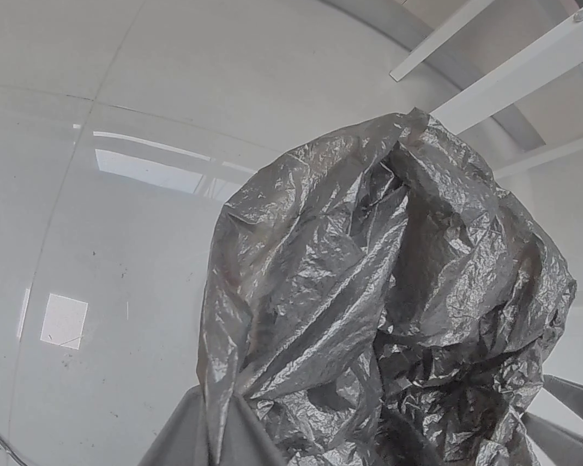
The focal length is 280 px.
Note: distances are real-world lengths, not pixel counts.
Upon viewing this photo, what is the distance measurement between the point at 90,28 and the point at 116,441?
0.60 meters

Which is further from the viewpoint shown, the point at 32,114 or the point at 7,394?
the point at 32,114

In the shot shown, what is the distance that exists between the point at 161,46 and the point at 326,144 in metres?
0.41

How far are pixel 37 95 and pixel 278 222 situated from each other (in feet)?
1.35

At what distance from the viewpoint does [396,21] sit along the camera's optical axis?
589mm

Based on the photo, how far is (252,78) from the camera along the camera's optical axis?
422mm

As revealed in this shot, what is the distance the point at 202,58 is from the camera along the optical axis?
38.8 cm

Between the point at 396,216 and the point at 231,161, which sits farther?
the point at 231,161

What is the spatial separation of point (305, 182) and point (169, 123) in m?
0.32

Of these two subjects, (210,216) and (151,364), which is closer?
(151,364)

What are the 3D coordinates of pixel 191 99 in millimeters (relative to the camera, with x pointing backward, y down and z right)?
(-365, -195, -134)

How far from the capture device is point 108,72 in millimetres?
313

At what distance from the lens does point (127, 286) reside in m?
0.28

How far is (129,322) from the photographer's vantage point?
10.81 inches

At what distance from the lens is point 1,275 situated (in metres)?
0.21

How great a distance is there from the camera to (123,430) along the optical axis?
0.24 m

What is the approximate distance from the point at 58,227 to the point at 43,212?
2.8 cm

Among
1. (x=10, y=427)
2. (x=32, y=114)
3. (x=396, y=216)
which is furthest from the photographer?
(x=32, y=114)

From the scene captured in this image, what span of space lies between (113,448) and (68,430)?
59mm

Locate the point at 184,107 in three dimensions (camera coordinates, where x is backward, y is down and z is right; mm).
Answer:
(-357, -181, -143)

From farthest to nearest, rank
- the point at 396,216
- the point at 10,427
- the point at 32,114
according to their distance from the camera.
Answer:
the point at 32,114 → the point at 10,427 → the point at 396,216

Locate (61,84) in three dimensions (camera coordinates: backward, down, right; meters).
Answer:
(-0.276, -0.218, -0.302)

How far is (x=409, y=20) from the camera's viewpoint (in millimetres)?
568
